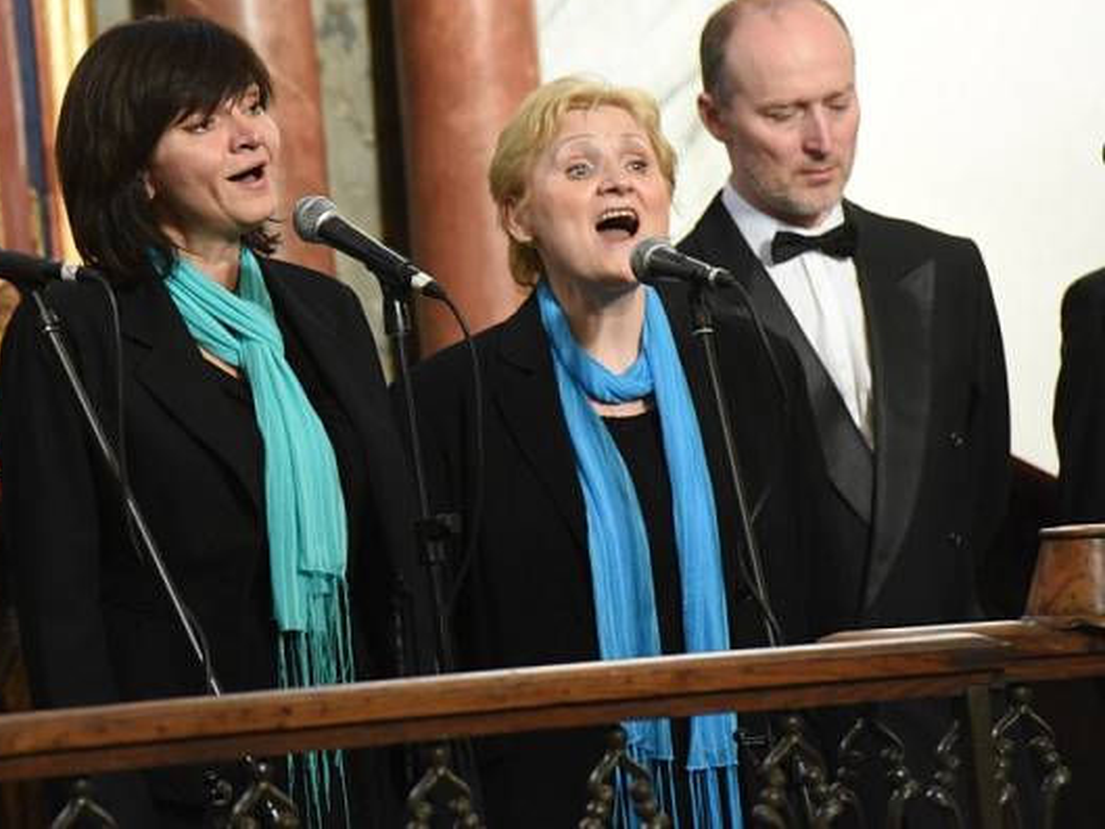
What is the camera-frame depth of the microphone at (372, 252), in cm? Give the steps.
Opposite edges: (293, 210), (445, 293)
Real size parallel to the image plane ≈ 21.7 cm
Apparent size = √((445 - 293)² + (293 - 210)²) = 173 px
Focal length ≈ 5500 px
Distance = focal length · real size / apparent size = 5500 · 21.7 / 173 = 689.9 cm
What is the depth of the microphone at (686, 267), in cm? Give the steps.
Opposite edges: (630, 264), (729, 272)
Real size parallel to the image plane ≈ 13.3 cm
Apparent size = √((729 - 630)² + (272 - 264)²) = 99 px
Distance = focal length · real size / apparent size = 5500 · 13.3 / 99 = 738.9 cm
